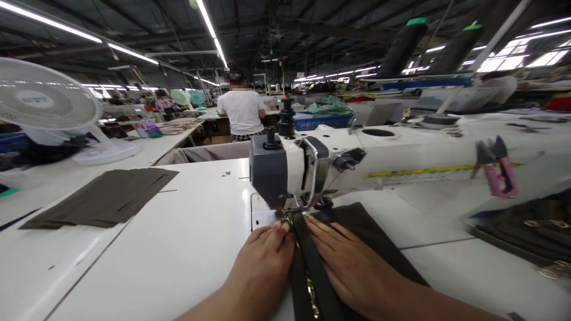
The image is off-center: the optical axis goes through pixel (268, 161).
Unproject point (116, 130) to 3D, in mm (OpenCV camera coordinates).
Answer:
(-1141, -304, 1044)

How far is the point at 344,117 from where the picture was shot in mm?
1367

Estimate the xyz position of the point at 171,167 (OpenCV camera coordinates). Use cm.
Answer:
(-34.3, 3.2, 49.6)

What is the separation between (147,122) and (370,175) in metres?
1.317

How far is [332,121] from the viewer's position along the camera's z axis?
1.445 m

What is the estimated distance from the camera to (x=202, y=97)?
3630 mm

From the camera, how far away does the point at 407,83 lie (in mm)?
419

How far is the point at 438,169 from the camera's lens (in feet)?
0.483

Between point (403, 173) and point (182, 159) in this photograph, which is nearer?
point (403, 173)

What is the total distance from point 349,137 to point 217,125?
7.805ft

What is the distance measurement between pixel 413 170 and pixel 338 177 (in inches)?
3.18

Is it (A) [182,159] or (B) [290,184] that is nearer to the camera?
(B) [290,184]

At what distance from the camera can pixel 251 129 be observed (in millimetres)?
1382

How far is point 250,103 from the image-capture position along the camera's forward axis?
121.6 cm

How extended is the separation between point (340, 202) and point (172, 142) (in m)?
1.107

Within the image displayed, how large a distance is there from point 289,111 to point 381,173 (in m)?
0.126

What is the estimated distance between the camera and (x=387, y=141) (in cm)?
13.6

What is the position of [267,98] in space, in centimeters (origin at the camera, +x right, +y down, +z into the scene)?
(-0.5, -98.1, 164.7)

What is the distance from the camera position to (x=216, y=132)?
2.015 metres

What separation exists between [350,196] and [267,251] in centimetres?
23.8
